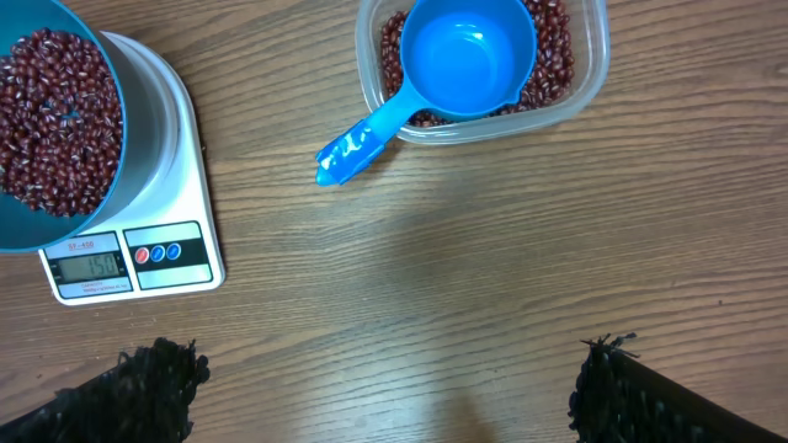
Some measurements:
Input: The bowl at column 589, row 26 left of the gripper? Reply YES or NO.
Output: NO
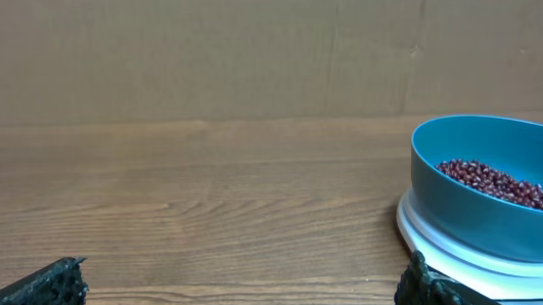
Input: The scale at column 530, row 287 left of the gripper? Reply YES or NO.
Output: NO
